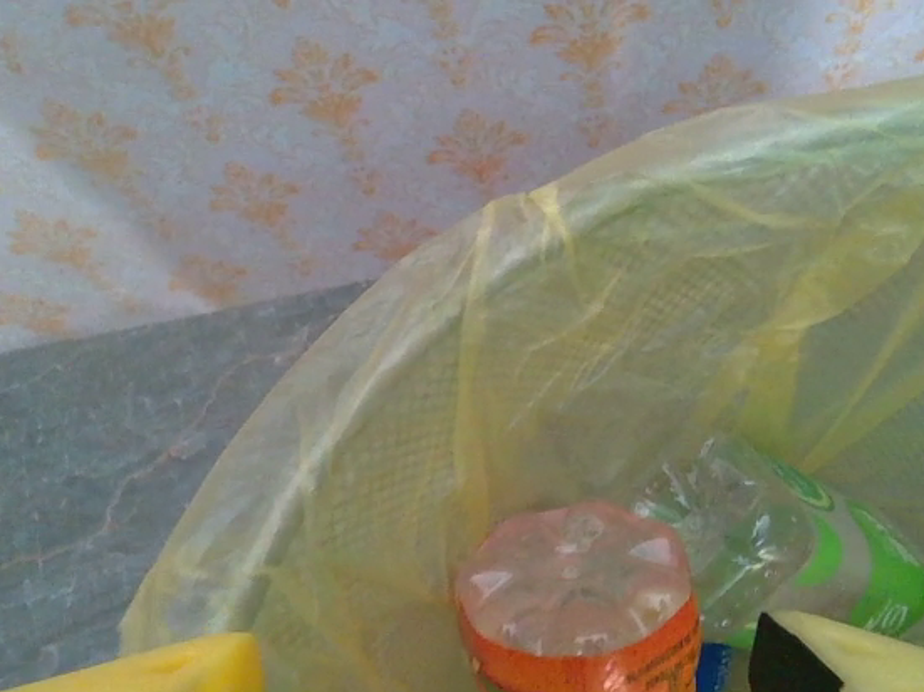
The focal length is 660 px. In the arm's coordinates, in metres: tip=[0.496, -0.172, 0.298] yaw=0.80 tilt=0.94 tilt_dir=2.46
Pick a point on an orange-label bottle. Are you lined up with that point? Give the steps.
Orange-label bottle: pixel (579, 671)
Spot straight below the gripper: (541, 683)
Error right in the picture ≈ 0.008 m
Error up in the picture ≈ 0.002 m
Picture right, in the arm's axes = (cos(yaw), sin(yaw)) = (cos(0.80), sin(0.80)) = (0.697, 0.717)
Picture up, in the arm's axes = (-sin(yaw), cos(yaw)) = (-0.717, 0.697)
Move = error right * picture right + error up * picture up = 0.008 * (0.697, 0.717) + 0.002 * (-0.717, 0.697) = (0.004, 0.007) m
New position = tip + move = (0.496, -0.172) + (0.004, 0.007) = (0.500, -0.165) m
Distance to move = sqrt(0.004^2 + 0.007^2) = 0.008 m
Lined up (within 0.02 m)? 0.008 < 0.02, so yes
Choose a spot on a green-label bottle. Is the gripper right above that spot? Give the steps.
Green-label bottle: pixel (805, 545)
Spot straight below the gripper: (541, 683)
Error right in the picture ≈ 0.077 m
Error up in the picture ≈ 0.041 m
Picture right, in the arm's axes = (cos(yaw), sin(yaw)) = (cos(0.80), sin(0.80)) = (0.697, 0.717)
Picture up, in the arm's axes = (-sin(yaw), cos(yaw)) = (-0.717, 0.697)
Move = error right * picture right + error up * picture up = 0.077 * (0.697, 0.717) + 0.041 * (-0.717, 0.697) = (0.024, 0.084) m
New position = tip + move = (0.496, -0.172) + (0.024, 0.084) = (0.520, -0.088) m
Distance to move = sqrt(0.024^2 + 0.084^2) = 0.087 m
Lined up (within 0.02 m)? 0.087 >= 0.02, so no
